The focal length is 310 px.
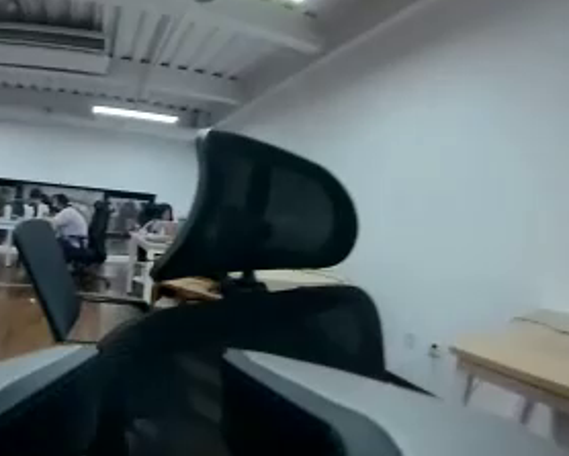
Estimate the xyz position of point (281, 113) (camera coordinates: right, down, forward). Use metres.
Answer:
(0.012, -1.242, 3.344)

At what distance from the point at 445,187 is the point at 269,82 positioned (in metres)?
2.327

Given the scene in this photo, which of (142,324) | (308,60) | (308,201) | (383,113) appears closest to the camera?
(142,324)

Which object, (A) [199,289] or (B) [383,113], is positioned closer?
(A) [199,289]

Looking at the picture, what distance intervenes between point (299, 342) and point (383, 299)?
2.051 meters

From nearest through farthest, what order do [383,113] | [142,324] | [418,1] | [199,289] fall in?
[142,324] → [199,289] → [418,1] → [383,113]

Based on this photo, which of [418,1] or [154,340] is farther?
[418,1]

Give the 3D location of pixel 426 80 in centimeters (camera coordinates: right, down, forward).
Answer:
(98.7, -92.0, 199.1)

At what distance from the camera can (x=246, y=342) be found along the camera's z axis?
12.80 inches

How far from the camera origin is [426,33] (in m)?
1.928

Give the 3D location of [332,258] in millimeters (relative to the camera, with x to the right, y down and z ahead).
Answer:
(72, 45, 485)

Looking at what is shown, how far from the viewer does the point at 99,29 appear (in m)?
2.386

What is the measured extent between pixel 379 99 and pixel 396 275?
1.256 m

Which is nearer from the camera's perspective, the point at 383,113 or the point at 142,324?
the point at 142,324

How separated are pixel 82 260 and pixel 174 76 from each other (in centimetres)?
257.8

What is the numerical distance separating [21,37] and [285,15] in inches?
97.15

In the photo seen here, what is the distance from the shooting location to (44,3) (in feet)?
5.820

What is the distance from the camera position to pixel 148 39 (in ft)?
9.024

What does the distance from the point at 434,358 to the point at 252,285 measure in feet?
6.375

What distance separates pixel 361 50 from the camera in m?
2.405

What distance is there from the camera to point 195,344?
0.271 meters

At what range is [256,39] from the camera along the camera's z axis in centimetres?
296.5

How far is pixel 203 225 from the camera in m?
0.282
